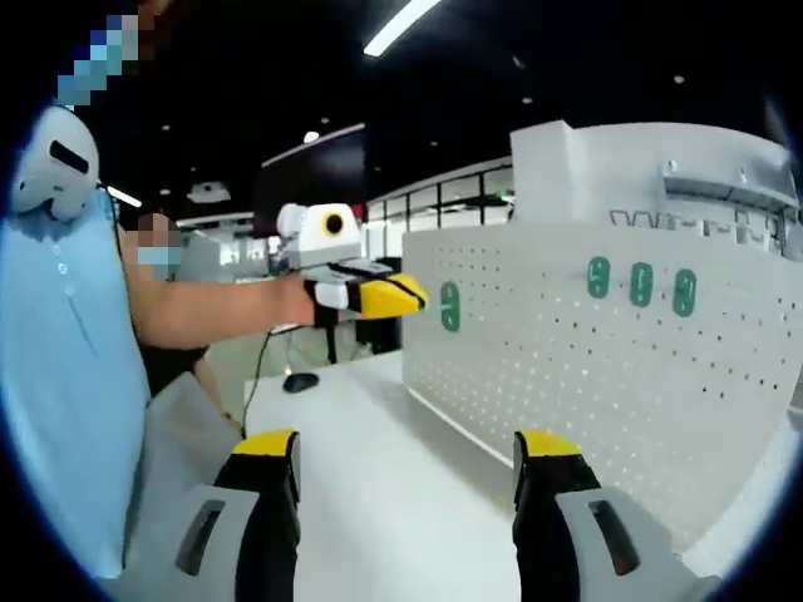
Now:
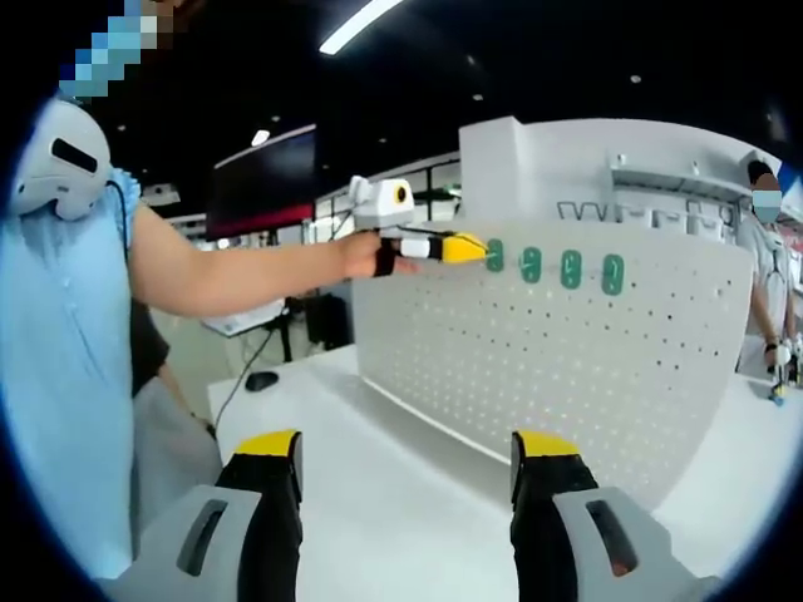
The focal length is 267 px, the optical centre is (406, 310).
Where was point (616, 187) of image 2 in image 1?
[668, 196]
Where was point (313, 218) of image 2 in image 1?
[364, 220]
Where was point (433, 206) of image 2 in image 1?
[486, 212]
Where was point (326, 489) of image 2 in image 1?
[354, 504]
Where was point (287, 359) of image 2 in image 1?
[332, 360]
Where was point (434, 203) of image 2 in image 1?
[487, 209]
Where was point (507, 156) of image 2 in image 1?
[559, 161]
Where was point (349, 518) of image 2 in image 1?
[373, 538]
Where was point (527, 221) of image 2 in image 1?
[595, 227]
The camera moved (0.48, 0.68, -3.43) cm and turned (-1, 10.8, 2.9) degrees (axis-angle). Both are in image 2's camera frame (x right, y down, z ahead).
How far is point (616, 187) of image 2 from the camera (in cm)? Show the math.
Match in image 1: (668, 196)
Lens distortion: too large to triangulate
Depth ≈ 157.9 cm
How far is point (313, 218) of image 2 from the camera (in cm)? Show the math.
Match in image 1: (364, 220)
Lens distortion: too large to triangulate
Depth ≈ 76.6 cm
